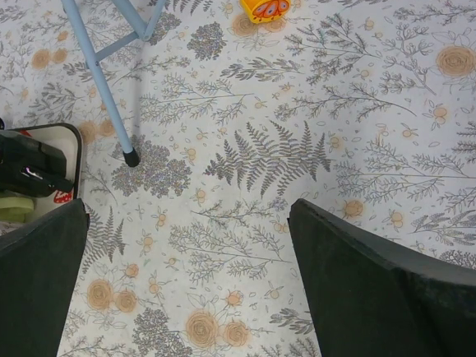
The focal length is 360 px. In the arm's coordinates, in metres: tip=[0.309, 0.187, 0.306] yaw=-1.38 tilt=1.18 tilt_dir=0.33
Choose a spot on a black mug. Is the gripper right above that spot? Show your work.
Black mug: at (22, 164)
Going straight down, the gripper lands at: (271, 245)
Error right in the image: about -0.302 m
Error up in the image: about 0.103 m
Image right, in the arm's axes = (cos(yaw), sin(yaw)) = (cos(-1.38), sin(-1.38)) = (0.190, -0.982)
Image up, in the arm's axes = (-sin(yaw), cos(yaw)) = (0.982, 0.190)
Move = error right * image right + error up * image up = -0.302 * (0.190, -0.982) + 0.103 * (0.982, 0.190) = (0.044, 0.316) m
New position = tip + move = (0.309, 0.187) + (0.044, 0.316) = (0.353, 0.503) m
Distance to move = sqrt(0.044^2 + 0.316^2) = 0.319 m
Lined up (within 0.02 m)? 0.319 >= 0.02, so no
